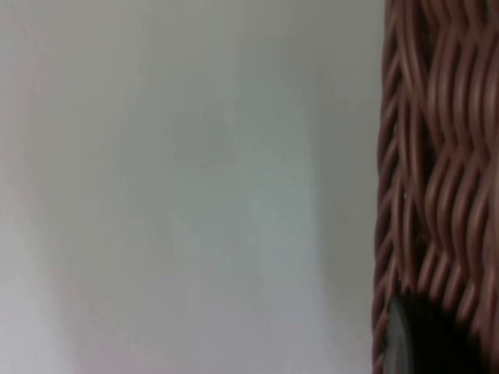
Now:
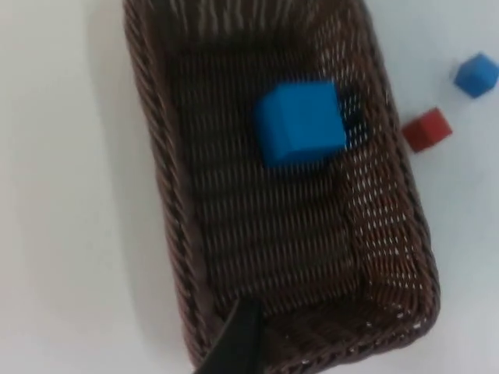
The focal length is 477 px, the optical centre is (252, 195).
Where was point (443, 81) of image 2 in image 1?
out of view
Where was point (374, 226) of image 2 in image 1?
out of view
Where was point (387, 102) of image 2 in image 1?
out of view
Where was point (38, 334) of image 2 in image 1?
[3, 320]
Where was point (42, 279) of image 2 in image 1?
[4, 235]
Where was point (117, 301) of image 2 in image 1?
[127, 270]
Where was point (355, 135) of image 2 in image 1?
out of view
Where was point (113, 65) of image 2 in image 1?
out of view
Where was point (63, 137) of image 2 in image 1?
out of view
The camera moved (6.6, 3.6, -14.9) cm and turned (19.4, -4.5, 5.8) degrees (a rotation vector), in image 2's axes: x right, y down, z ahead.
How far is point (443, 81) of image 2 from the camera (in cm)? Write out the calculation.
In image 1: out of view, so can't triangulate
Depth by eye ≈ 49.3 cm
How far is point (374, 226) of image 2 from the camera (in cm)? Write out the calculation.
In image 1: out of view, so can't triangulate
Depth by eye ≈ 39.2 cm
